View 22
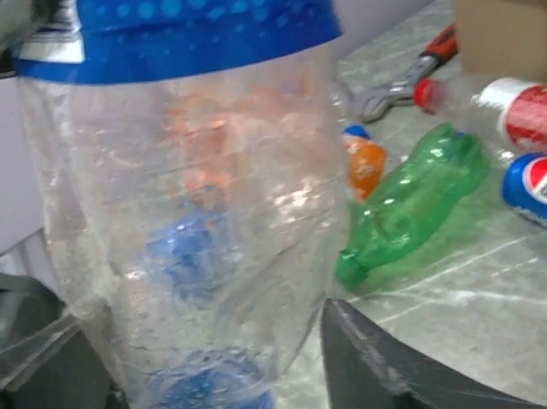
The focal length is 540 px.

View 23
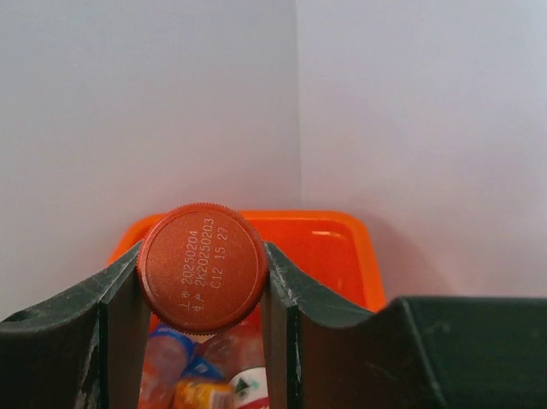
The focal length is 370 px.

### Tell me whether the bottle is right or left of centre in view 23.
left

